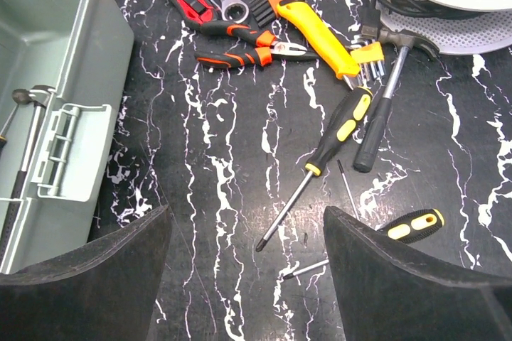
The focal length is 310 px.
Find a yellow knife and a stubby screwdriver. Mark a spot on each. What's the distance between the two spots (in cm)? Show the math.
Yellow knife: at (314, 35), depth ≈ 34.9 cm
Stubby screwdriver: at (414, 226), depth ≈ 27.5 cm
Difference in the image plane ≈ 21.7 cm
Depth difference = 34.9 − 27.5 = 7.4 cm
Total distance = √(difference in the image plane² + depth difference²) = √(21.7² + 7.4²) = 22.9 cm
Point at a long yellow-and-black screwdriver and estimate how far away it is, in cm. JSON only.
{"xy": [336, 131], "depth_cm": 31.1}
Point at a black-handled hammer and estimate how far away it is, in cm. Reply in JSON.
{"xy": [378, 128], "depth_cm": 31.8}
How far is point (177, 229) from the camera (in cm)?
34.0
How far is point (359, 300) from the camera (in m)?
0.101
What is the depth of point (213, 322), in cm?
30.8
